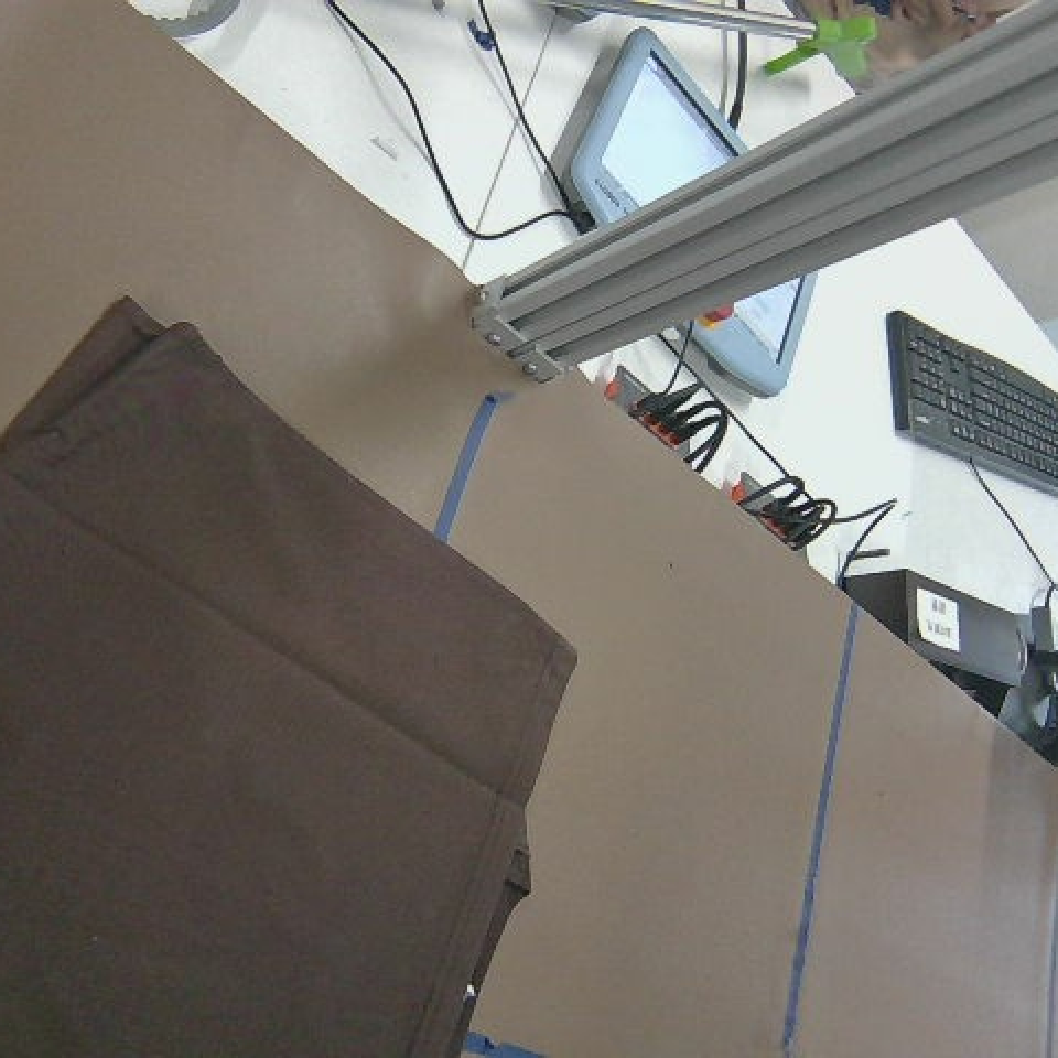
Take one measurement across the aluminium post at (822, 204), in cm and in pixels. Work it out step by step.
Actual span ≈ 6.3 cm
Edges: (793, 131), (844, 258)
Span in pixels = √((844 - 793)² + (258 - 131)²) = 137 px
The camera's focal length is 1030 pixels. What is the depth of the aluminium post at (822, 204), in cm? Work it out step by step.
Depth = focal length · actual span / span in pixels = 1030 · 6.3 / 137 = 47.4 cm
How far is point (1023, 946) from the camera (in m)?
0.930
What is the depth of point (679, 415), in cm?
82.9
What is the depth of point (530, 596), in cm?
62.1
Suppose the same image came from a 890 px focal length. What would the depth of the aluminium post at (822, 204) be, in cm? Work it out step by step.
Depth = focal length · actual span / span in pixels = 890 · 6.3 / 137 = 40.9 cm
